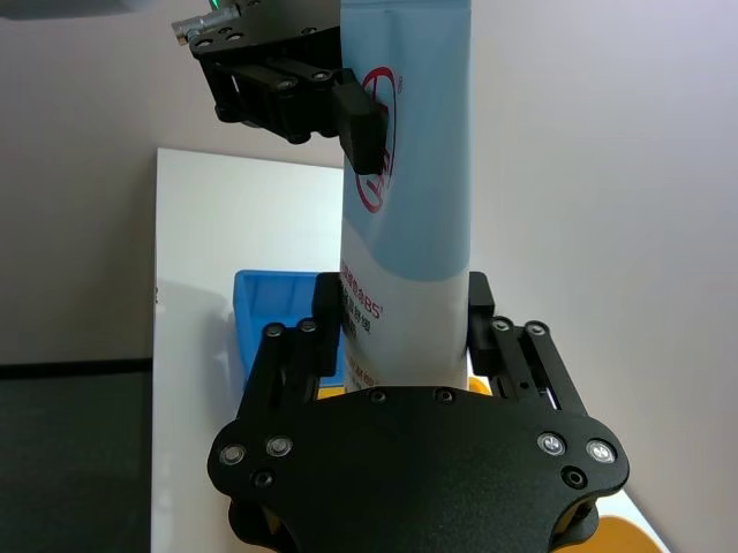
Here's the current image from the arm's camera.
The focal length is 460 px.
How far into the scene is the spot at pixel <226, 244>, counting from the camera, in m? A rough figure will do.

0.69 meters.

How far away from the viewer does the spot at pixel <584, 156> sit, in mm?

571 millimeters.

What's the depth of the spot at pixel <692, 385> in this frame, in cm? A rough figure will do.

46 centimeters.

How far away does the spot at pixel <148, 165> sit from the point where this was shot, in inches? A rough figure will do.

34 inches.

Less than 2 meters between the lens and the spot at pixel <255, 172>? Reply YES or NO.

YES.

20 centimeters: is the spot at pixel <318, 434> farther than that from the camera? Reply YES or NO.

NO.

